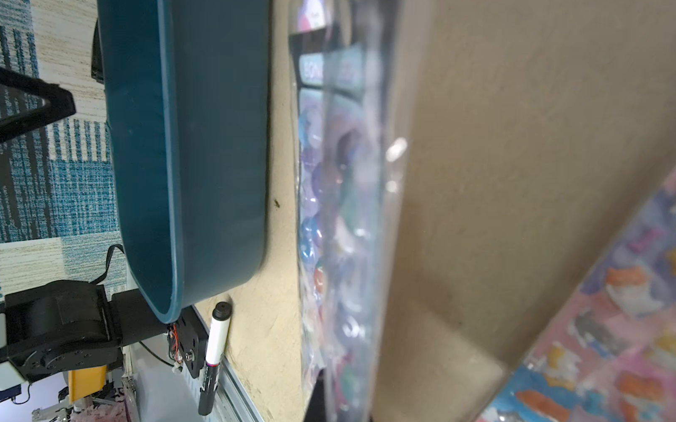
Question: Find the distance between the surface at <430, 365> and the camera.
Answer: It's about 0.124 m away.

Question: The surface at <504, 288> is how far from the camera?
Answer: 0.102 m from the camera.

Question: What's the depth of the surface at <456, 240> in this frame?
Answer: The surface at <456, 240> sits about 0.113 m away.

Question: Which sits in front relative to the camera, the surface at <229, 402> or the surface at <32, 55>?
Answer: The surface at <229, 402> sits closer.

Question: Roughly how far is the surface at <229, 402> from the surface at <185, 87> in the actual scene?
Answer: I'd say 0.289 m.

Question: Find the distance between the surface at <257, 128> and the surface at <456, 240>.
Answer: I'd say 0.131 m.

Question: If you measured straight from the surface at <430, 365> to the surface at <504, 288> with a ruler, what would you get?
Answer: Roughly 0.048 m.

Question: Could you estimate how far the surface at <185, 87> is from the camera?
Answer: That's 0.137 m.

